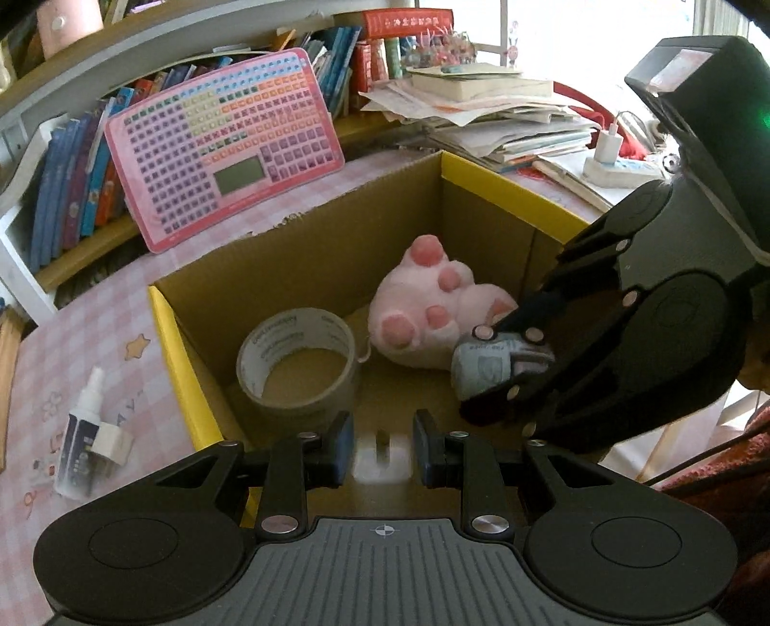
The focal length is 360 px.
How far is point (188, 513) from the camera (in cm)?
5.8
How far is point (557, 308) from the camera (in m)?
0.18
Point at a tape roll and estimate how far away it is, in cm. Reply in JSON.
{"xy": [299, 357], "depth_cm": 28.2}
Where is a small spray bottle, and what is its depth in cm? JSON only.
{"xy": [87, 434], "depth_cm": 20.9}
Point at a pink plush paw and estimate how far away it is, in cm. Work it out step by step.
Pixel: (424, 308)
Opposite edges: (394, 362), (469, 268)
Span in the image = sqrt((469 - 394)**2 + (362 - 268)**2) = 120 px
Real span ~ 8.2 cm
Distance from the camera = focal length * real span / span in the image = 360 * 8.2 / 120 = 24.6 cm
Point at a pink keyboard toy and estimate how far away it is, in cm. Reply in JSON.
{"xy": [222, 145], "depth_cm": 40.9}
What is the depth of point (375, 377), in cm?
26.4
